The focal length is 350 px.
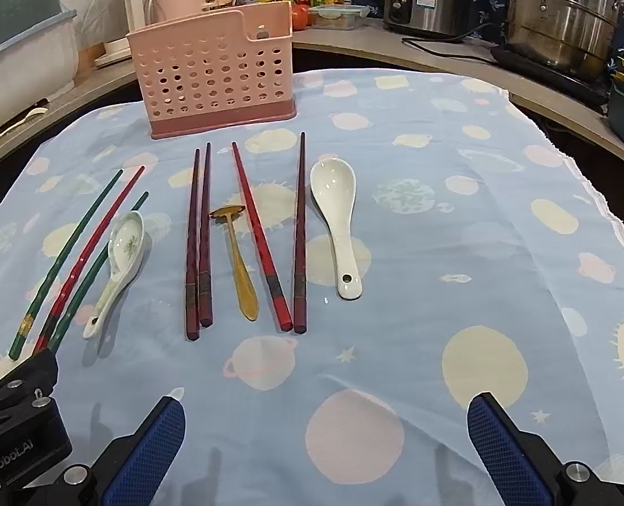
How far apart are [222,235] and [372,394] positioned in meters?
0.163

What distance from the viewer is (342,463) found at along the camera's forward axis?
5.55 inches

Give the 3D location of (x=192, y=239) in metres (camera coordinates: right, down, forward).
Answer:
(-0.091, -0.012, 0.260)

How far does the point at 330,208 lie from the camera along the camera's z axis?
27.3 centimetres

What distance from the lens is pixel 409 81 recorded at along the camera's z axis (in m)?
0.480

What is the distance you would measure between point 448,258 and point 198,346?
0.568 feet

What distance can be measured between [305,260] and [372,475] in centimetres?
14.5

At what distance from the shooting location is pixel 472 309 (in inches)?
7.80

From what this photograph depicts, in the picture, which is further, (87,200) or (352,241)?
(87,200)

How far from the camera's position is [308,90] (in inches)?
18.46

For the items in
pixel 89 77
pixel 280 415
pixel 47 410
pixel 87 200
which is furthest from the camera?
pixel 89 77

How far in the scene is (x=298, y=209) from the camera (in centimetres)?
27.4

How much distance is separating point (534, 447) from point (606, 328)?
180mm

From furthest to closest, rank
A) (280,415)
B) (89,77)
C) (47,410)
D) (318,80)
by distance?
(89,77)
(318,80)
(280,415)
(47,410)

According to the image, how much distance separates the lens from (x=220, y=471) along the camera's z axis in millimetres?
140

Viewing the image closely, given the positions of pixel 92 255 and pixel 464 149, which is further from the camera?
pixel 464 149

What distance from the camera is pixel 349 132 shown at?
37.0 centimetres

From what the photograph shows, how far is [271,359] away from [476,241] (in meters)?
0.168

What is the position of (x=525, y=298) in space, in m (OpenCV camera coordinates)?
(0.139, 0.026, 0.199)

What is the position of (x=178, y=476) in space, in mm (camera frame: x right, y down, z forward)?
(-68, 107, 138)

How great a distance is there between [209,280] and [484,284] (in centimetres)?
18.2

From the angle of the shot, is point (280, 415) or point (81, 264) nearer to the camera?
point (280, 415)

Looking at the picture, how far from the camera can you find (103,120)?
1.544ft
